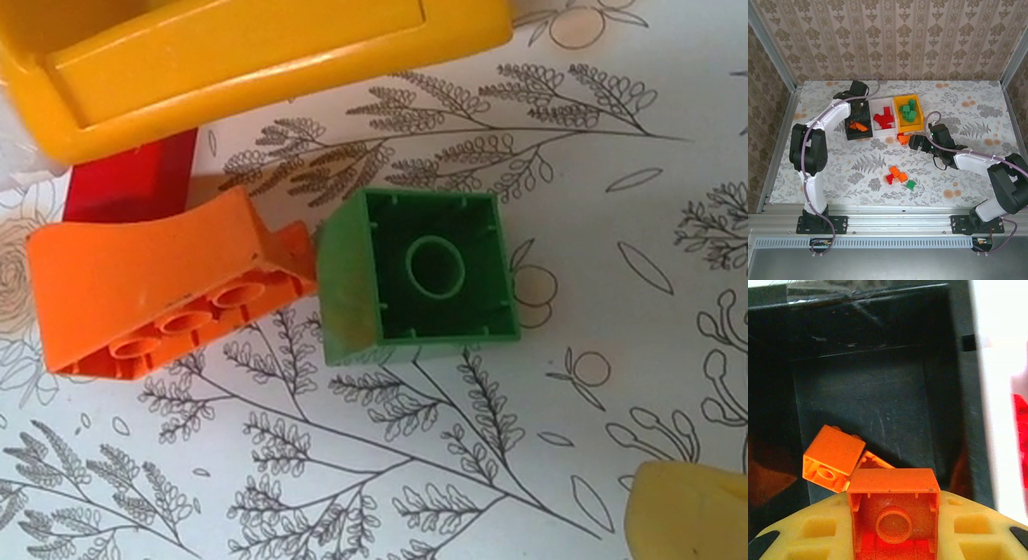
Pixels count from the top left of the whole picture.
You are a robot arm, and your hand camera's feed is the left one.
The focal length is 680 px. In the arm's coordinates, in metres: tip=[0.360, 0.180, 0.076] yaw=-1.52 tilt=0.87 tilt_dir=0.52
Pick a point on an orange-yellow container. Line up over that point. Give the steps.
Orange-yellow container: at (247, 35)
Going straight down, the gripper lands at: (428, 483)
Offset right in the picture ≈ -0.020 m
Offset up in the picture ≈ 0.094 m
Picture right, in the arm's axes = (cos(yaw), sin(yaw)) = (cos(-1.52), sin(-1.52)) = (0.051, -0.999)
Picture up, in the arm's axes = (-sin(yaw), cos(yaw)) = (0.999, 0.051)
Move = offset right × picture right + offset up × picture up = -0.020 × (0.051, -0.999) + 0.094 × (0.999, 0.051) = (0.093, 0.025) m
New position = tip + move = (0.360, 0.180) + (0.093, 0.025) = (0.453, 0.205) m
Distance to move = √(0.093² + 0.025²) = 0.096 m
Lined up to begin with (within 0.02 m)? 0.096 ≥ 0.02, so no
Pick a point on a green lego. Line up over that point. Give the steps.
Green lego: at (420, 272)
Going straight down, the gripper lands at: (428, 483)
Offset right in the picture ≈ 0.006 m
Offset up in the picture ≈ 0.043 m
Picture right, in the arm's axes = (cos(yaw), sin(yaw)) = (cos(-1.52), sin(-1.52)) = (0.051, -0.999)
Picture up, in the arm's axes = (-sin(yaw), cos(yaw)) = (0.999, 0.051)
Move = offset right × picture right + offset up × picture up = 0.006 × (0.051, -0.999) + 0.043 × (0.999, 0.051) = (0.043, -0.004) m
New position = tip + move = (0.360, 0.180) + (0.043, -0.004) = (0.403, 0.176) m
Distance to move = √(0.043² + (-0.004)²) = 0.043 m
Lined up to begin with (within 0.02 m)? 0.043 ≥ 0.02, so no
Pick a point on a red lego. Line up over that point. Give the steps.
Red lego: at (130, 182)
Going straight down, the gripper lands at: (428, 483)
Offset right in the picture ≈ -0.071 m
Offset up in the picture ≈ 0.078 m
Picture right, in the arm's axes = (cos(yaw), sin(yaw)) = (cos(-1.52), sin(-1.52)) = (0.051, -0.999)
Picture up, in the arm's axes = (-sin(yaw), cos(yaw)) = (0.999, 0.051)
Move = offset right × picture right + offset up × picture up = -0.071 × (0.051, -0.999) + 0.078 × (0.999, 0.051) = (0.074, 0.075) m
New position = tip + move = (0.360, 0.180) + (0.074, 0.075) = (0.434, 0.255) m
Distance to move = √(0.074² + 0.075²) = 0.105 m
Lined up to begin with (within 0.02 m)? 0.105 ≥ 0.02, so no
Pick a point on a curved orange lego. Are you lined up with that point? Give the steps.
Curved orange lego: at (170, 280)
Going straight down, the gripper lands at: (428, 483)
Offset right in the picture ≈ -0.045 m
Offset up in the picture ≈ 0.043 m
Picture right, in the arm's axes = (cos(yaw), sin(yaw)) = (cos(-1.52), sin(-1.52)) = (0.051, -0.999)
Picture up, in the arm's axes = (-sin(yaw), cos(yaw)) = (0.999, 0.051)
Move = offset right × picture right + offset up × picture up = -0.045 × (0.051, -0.999) + 0.043 × (0.999, 0.051) = (0.041, 0.047) m
New position = tip + move = (0.360, 0.180) + (0.041, 0.047) = (0.401, 0.227) m
Distance to move = √(0.041² + 0.047²) = 0.062 m
Lined up (within 0.02 m)? 0.062 ≥ 0.02, so no
